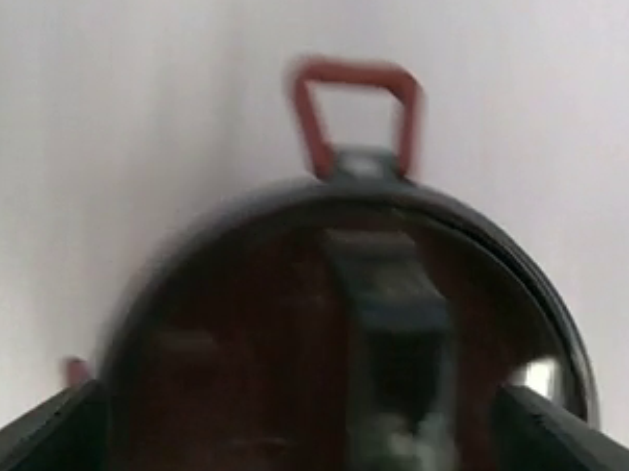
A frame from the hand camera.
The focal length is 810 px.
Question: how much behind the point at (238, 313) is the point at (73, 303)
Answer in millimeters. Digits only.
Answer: 162

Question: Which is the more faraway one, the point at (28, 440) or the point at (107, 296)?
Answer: point at (107, 296)

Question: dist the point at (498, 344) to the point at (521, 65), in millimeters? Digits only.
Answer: 234

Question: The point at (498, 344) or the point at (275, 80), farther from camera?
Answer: point at (275, 80)

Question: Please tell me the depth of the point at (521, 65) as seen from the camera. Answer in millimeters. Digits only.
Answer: 423

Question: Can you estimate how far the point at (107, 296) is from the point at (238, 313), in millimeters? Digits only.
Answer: 182

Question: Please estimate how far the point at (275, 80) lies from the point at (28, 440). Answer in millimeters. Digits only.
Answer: 300

